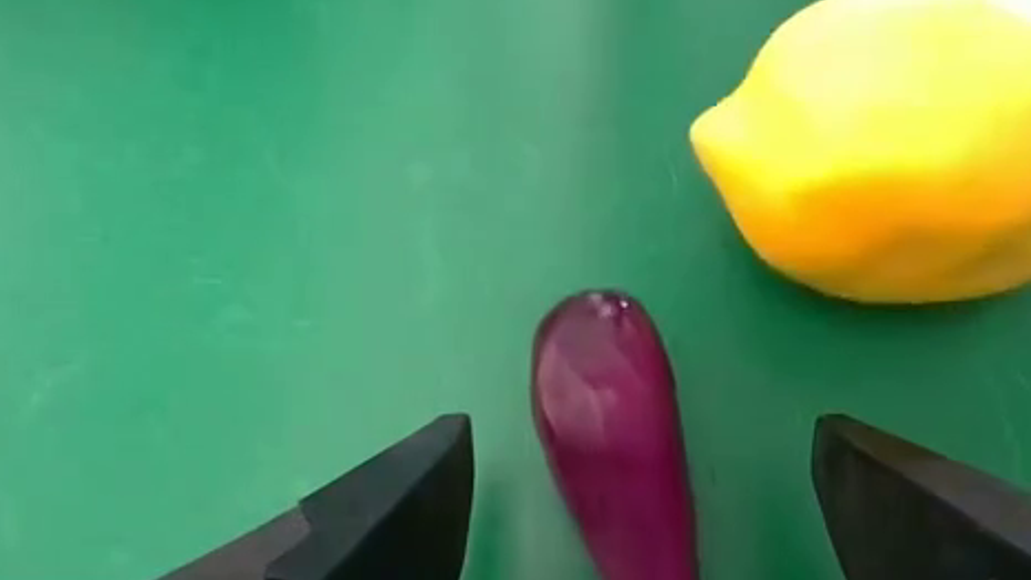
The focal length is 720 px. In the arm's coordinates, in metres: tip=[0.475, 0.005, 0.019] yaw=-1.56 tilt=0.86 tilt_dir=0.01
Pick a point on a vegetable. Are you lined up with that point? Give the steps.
Vegetable: at (620, 463)
Where the gripper would land if it went straight down: (647, 459)
Offset right in the image ≈ -0.004 m
Offset up in the image ≈ -0.001 m
Image right, in the arm's axes = (cos(yaw), sin(yaw)) = (cos(-1.56), sin(-1.56)) = (0.011, -1.000)
Image up, in the arm's axes = (-sin(yaw), cos(yaw)) = (1.000, 0.011)
Move = offset right × image right + offset up × image up = -0.004 × (0.011, -1.000) + (-0.001) × (1.000, 0.011) = (-0.001, 0.004) m
New position = tip + move = (0.475, 0.005) + (-0.001, 0.004) = (0.474, 0.009) m
Length of the move = √((-0.001)² + 0.004²) = 0.004 m
Lined up (within 0.02 m)? 0.004 < 0.02, so yes
